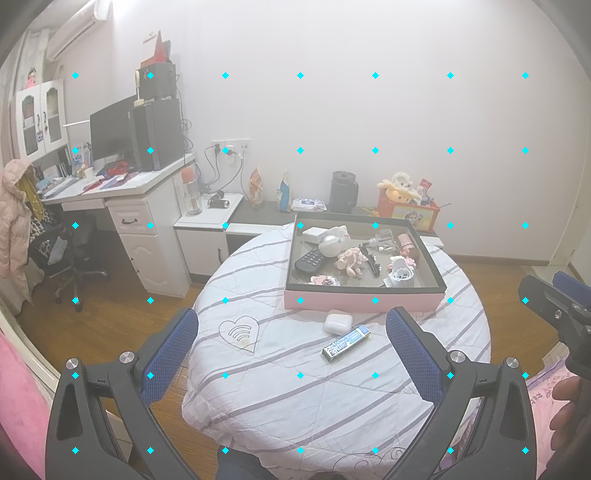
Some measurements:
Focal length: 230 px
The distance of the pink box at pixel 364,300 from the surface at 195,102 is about 53 inches.
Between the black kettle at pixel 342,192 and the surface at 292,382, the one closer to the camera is the surface at 292,382.
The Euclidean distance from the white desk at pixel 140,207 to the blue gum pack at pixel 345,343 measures 40 inches.
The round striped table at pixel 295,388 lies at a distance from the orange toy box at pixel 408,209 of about 43 inches.
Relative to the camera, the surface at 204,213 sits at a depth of 46 inches.
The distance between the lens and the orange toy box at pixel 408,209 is 43 inches.
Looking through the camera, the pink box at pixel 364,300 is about 13 inches away.
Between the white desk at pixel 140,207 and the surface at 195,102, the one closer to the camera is the white desk at pixel 140,207.
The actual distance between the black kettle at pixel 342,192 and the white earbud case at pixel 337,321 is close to 37 inches.
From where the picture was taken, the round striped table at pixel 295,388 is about 10 inches away.
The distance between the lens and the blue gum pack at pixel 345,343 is 12 inches.
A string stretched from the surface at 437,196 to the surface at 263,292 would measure 55 inches.
